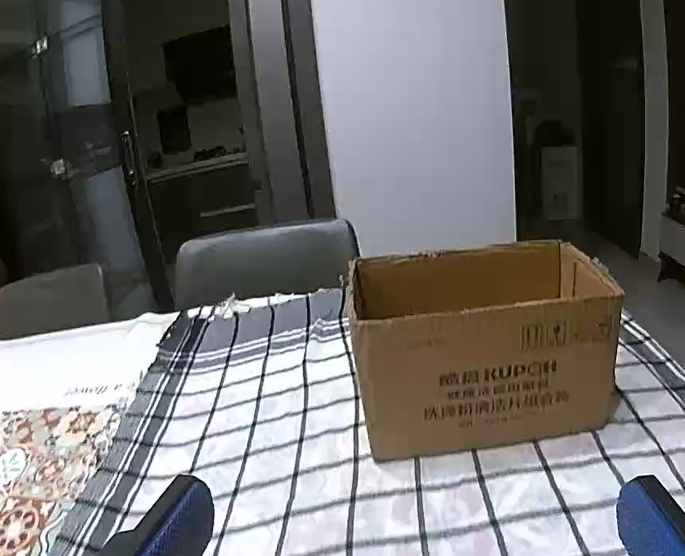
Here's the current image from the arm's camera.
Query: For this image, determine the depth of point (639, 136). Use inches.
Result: That's 95.2 in.
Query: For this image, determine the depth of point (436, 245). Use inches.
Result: That's 63.0 in.
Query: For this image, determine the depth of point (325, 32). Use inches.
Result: That's 54.1 in.
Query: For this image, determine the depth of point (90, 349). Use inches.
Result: That's 31.0 in.
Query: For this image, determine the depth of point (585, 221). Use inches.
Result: That's 131.4 in.
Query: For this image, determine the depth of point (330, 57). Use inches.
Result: That's 55.2 in.
